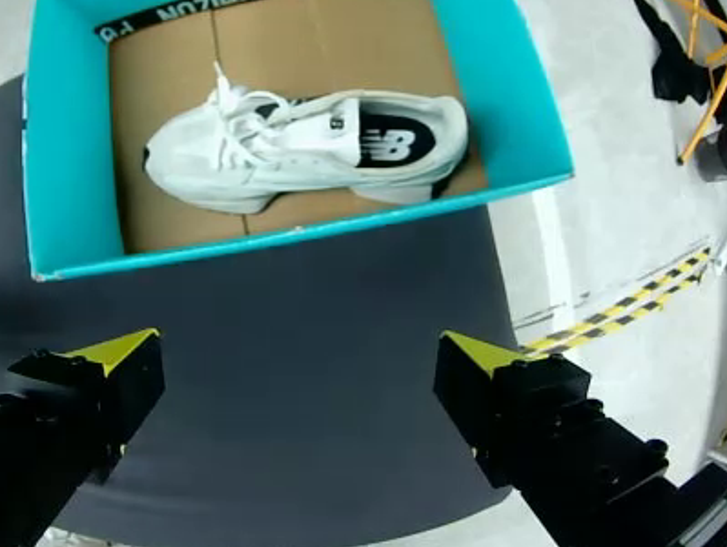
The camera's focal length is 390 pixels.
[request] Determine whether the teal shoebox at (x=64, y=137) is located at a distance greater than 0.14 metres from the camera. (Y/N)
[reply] Y.
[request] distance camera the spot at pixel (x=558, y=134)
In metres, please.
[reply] 0.242
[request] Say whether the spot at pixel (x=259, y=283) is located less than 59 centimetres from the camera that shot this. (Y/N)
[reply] Y.
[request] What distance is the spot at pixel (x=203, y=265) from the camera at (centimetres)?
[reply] 37.1
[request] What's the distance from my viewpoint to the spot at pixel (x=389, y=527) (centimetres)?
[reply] 42.0
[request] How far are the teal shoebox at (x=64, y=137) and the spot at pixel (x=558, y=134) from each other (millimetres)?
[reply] 408
